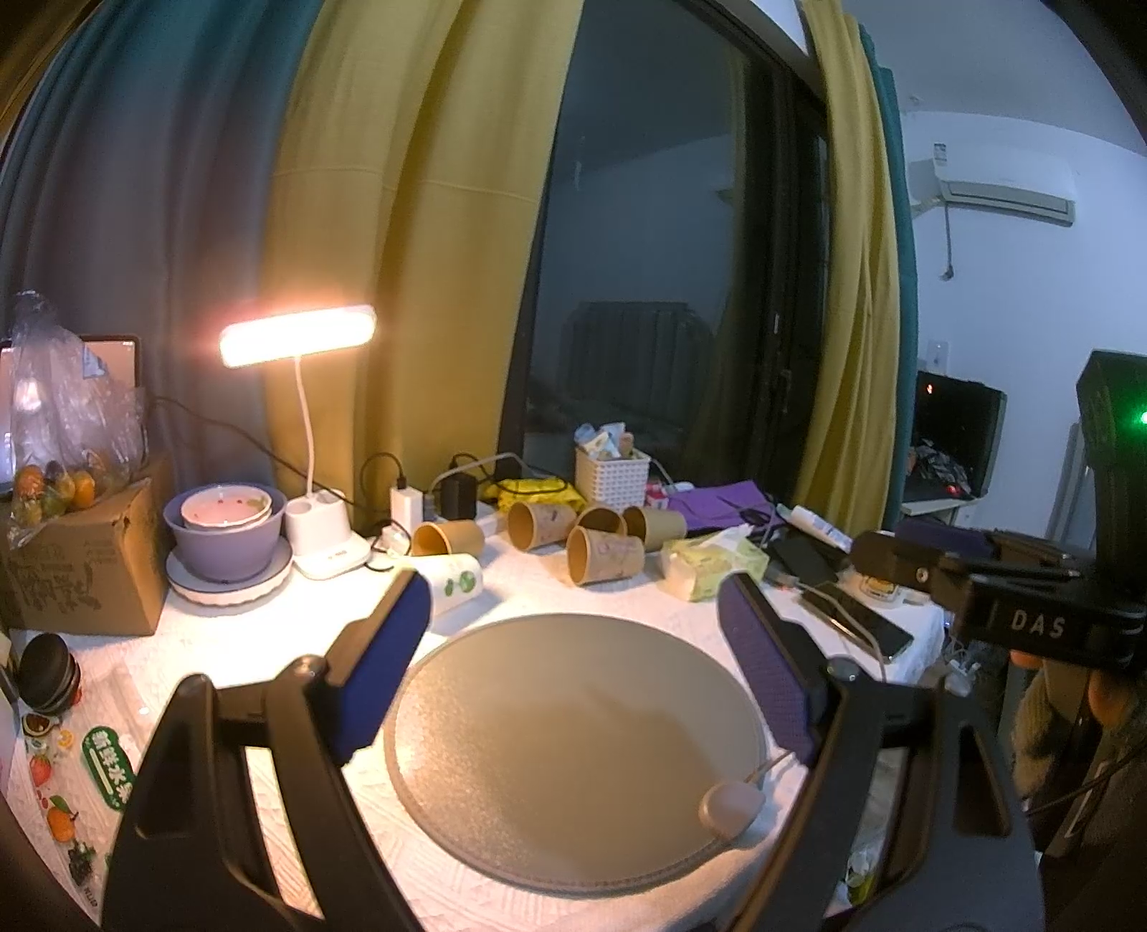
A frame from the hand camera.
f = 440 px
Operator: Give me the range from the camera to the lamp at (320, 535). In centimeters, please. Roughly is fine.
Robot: That's 49 cm.
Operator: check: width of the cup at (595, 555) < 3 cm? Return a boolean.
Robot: false
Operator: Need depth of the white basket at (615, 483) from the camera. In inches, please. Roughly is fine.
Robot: The white basket at (615, 483) sits about 27 in away.
